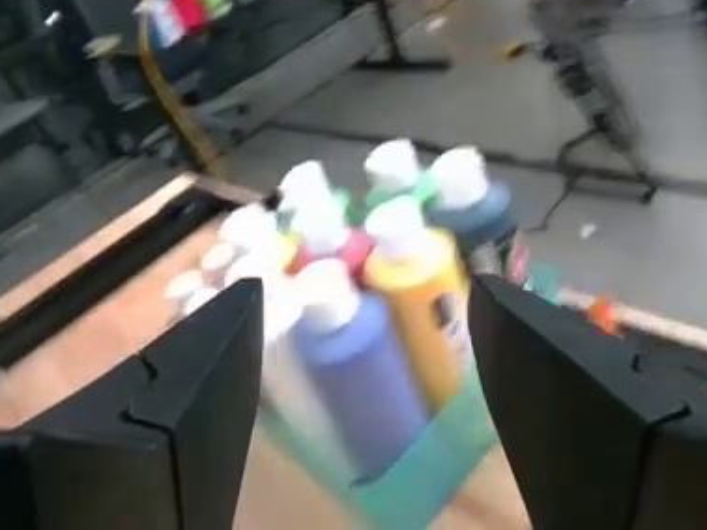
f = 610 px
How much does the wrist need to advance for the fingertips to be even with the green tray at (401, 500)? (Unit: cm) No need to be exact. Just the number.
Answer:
15
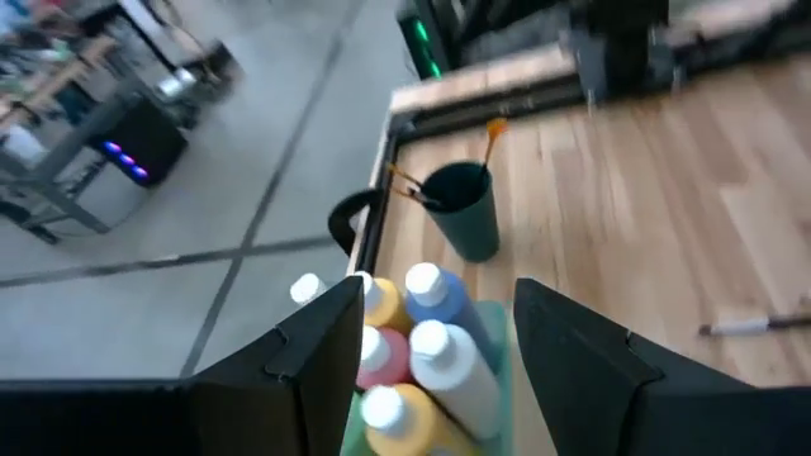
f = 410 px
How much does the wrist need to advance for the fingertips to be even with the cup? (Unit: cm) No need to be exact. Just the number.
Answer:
38
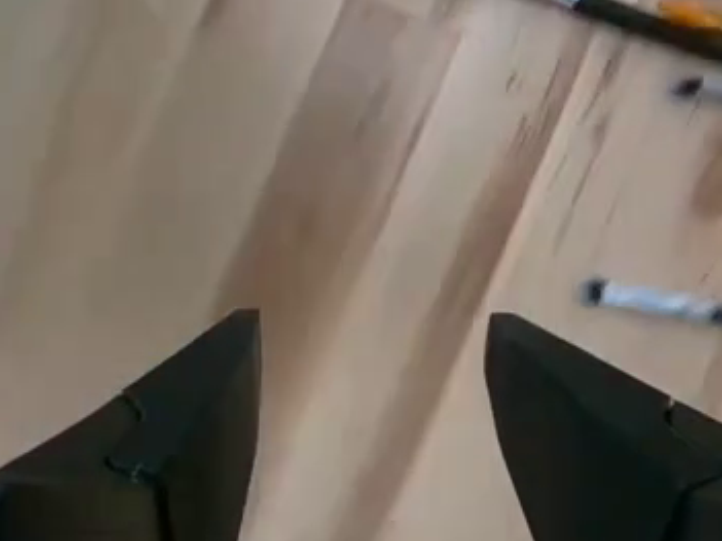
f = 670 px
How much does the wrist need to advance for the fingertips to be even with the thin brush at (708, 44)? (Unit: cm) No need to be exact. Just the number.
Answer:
16
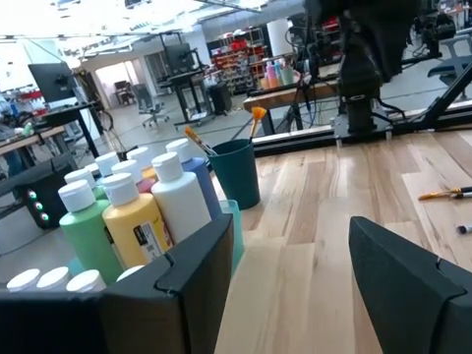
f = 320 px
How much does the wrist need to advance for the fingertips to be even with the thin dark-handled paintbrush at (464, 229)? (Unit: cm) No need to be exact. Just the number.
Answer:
19
